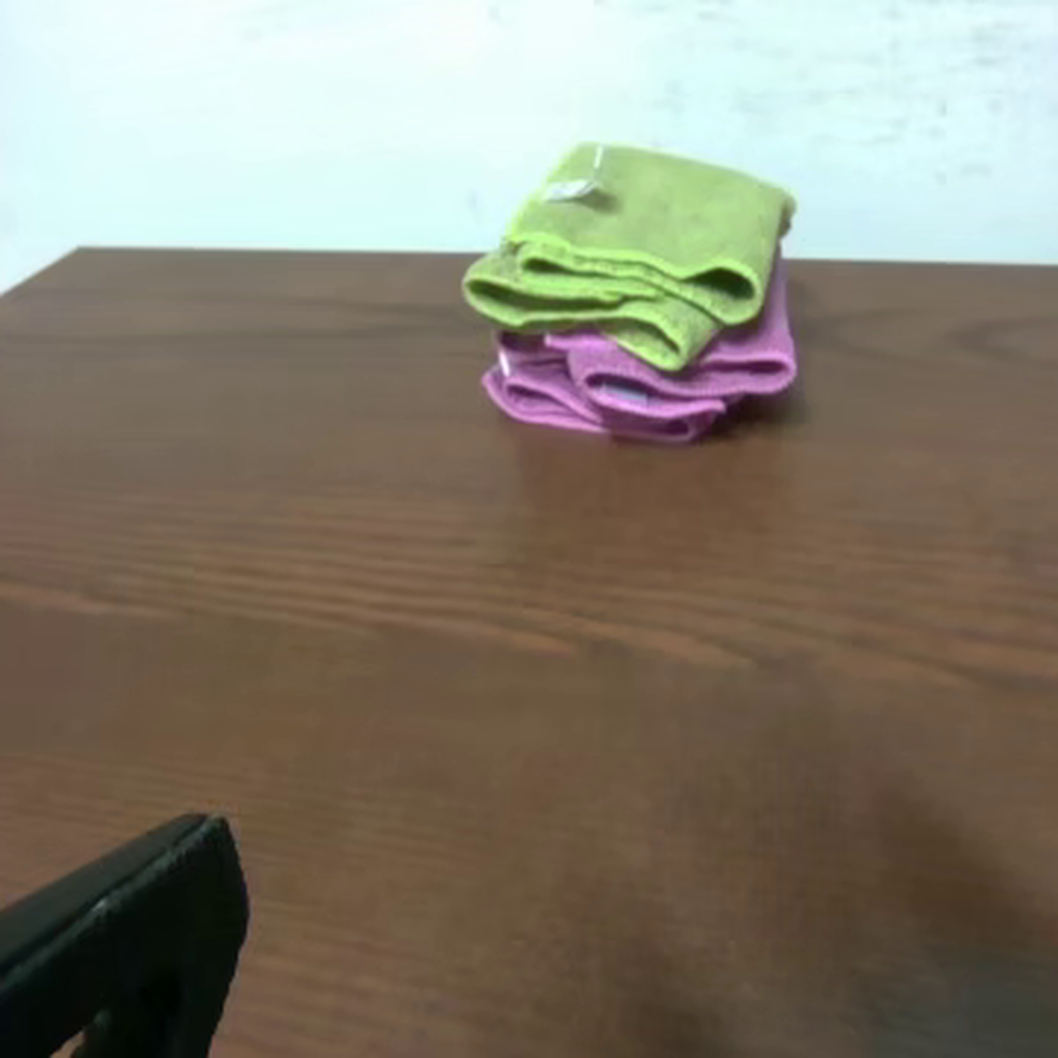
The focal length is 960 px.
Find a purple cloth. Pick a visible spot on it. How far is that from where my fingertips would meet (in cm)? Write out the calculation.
Where the fingertips would meet: pixel (662, 868), depth ≈ 9.5 cm
Purple cloth: pixel (568, 383), depth ≈ 42.9 cm
Ahead = object depth − fingertip depth = 42.9 − 9.5 = 33.4 cm
Right of the fingertips ≈ -4.6 cm
Down from the fingertips ≈ -10.0 cm
Straight-line distance = √(ahead² + right² + down²) = √(33.4² + (-4.6)² + (-10.0)²) = 35.2 cm
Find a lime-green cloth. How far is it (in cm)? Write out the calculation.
Location: (636, 263)
Edges: (513, 221), (766, 287)
Size in pixels = √((766 − 513)² + (287 − 221)²) = 261 px
Physical size ≈ 11.4 cm
Distance from the camera = focal length × physical size ÷ size in pixels = 960 × 11.4 ÷ 261 = 41.9 cm
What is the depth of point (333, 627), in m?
0.351
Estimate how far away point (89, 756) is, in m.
0.308
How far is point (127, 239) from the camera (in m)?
0.702
